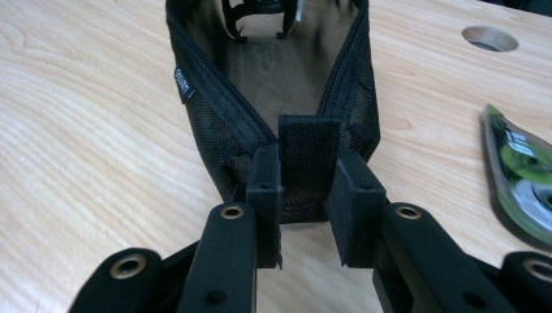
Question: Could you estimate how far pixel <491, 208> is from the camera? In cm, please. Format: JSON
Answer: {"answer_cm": 16.0}

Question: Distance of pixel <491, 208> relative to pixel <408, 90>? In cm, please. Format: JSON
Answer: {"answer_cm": 10.6}

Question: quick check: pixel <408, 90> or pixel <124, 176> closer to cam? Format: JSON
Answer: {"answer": "pixel <124, 176>"}

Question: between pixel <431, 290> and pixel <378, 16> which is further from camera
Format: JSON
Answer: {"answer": "pixel <378, 16>"}

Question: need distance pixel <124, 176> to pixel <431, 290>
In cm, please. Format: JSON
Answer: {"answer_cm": 17.2}

